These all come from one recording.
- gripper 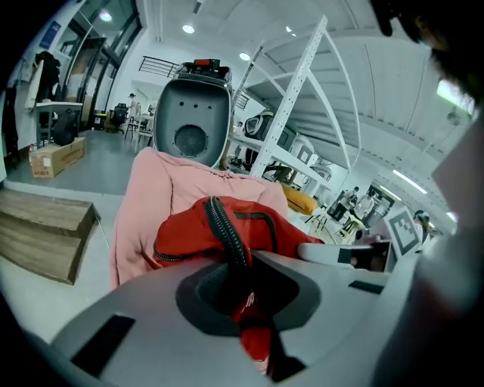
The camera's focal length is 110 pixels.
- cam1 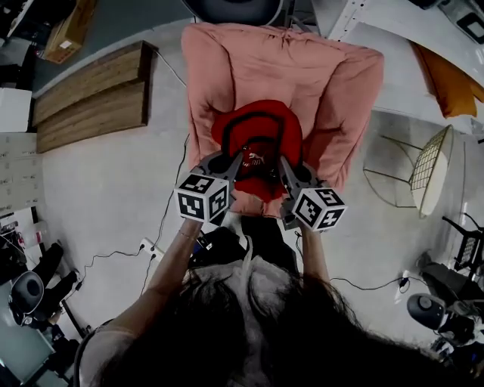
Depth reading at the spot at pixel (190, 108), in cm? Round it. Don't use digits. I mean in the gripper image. Forty-two centimetres.
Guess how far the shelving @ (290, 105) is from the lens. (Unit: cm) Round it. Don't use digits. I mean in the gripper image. Thirty-eight centimetres.
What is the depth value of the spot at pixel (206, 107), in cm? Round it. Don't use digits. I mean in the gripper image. Forty-four centimetres.
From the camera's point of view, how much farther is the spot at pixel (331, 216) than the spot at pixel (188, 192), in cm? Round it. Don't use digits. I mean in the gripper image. Three hundred thirty centimetres.
